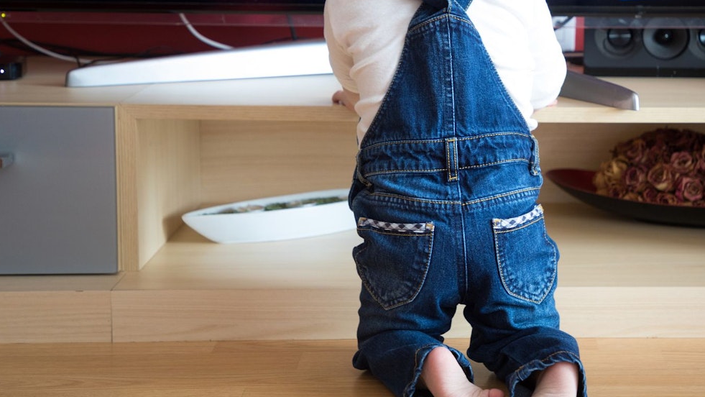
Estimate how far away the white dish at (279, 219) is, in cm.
184.0
